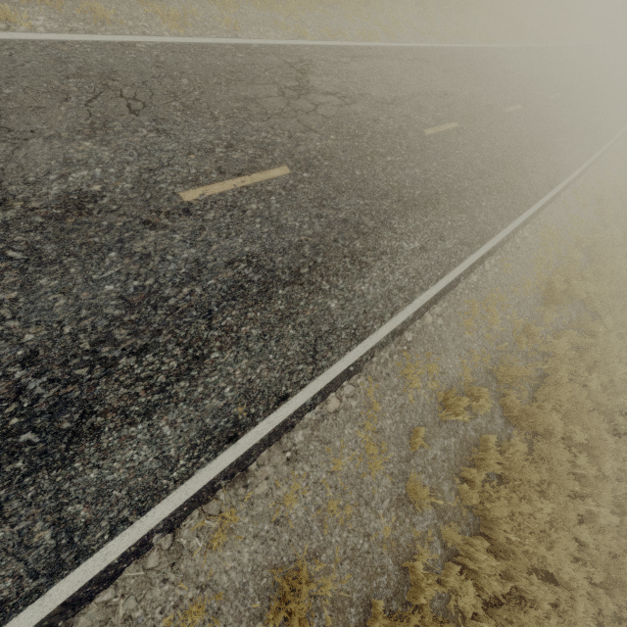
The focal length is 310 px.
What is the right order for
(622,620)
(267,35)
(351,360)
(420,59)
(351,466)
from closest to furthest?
(351,466) < (351,360) < (622,620) < (267,35) < (420,59)

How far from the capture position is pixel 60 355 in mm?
3580

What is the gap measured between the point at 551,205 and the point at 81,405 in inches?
567

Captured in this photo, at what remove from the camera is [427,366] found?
6.05 metres

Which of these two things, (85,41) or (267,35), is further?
(267,35)

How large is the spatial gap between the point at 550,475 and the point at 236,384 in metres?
6.54

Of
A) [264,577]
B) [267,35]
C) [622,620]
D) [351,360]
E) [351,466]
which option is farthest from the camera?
[267,35]

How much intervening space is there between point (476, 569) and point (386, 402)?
275 centimetres

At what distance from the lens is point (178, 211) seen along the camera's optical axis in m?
4.85

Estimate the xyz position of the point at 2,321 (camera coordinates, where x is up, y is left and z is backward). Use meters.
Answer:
(-0.09, 3.44, -3.47)

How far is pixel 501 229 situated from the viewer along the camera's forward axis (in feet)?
29.2

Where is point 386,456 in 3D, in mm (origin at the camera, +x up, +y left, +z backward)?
(-2295, -1175, -5047)

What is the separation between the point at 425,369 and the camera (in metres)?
6.05

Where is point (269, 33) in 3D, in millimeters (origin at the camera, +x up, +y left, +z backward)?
(7221, 1126, -8094)

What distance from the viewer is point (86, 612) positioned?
309 centimetres

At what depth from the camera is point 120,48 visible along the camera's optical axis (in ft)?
18.8

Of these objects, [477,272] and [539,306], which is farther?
[539,306]

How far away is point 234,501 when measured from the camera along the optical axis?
396cm

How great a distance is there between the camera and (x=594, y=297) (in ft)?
31.5

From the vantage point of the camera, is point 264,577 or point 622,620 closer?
point 264,577

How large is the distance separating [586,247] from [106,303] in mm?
14526

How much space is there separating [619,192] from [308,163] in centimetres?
1700
